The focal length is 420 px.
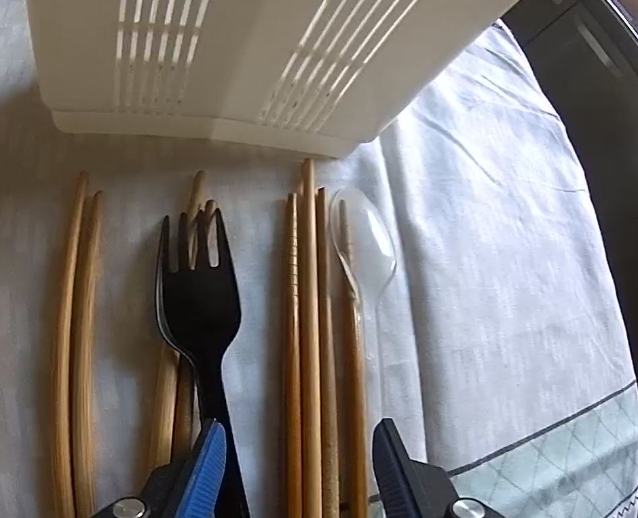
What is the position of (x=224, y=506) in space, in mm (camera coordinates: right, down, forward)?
(-30, 77, 113)

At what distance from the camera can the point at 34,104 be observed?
0.449 ft

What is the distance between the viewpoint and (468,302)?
7.42 inches

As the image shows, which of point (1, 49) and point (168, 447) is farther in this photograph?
point (1, 49)

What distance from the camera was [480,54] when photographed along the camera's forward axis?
29.8 cm

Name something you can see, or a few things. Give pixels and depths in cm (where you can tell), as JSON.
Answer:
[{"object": "clear plastic spoon", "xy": [367, 254]}, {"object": "black fork", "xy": [211, 352], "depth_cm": 12.5}, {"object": "white slotted holder", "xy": [228, 7], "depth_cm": 9.9}, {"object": "cloth-covered table", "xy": [493, 265], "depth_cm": 20.5}]

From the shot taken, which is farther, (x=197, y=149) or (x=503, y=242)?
(x=503, y=242)

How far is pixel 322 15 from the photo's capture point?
0.105 meters

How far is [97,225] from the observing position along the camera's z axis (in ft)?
0.425

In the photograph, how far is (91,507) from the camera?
9.8 cm

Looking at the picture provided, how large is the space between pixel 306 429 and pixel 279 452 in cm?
1.2

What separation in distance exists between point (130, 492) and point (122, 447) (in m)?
0.015

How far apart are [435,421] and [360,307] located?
5.8 cm

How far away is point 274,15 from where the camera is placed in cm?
10.4

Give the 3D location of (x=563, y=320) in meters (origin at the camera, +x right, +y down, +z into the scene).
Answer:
(0.150, 0.032, 0.222)

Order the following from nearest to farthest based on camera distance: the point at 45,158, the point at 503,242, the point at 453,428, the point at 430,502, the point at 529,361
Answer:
the point at 430,502 → the point at 45,158 → the point at 453,428 → the point at 529,361 → the point at 503,242

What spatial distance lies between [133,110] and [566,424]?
10.34 inches

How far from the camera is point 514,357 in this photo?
0.192 meters
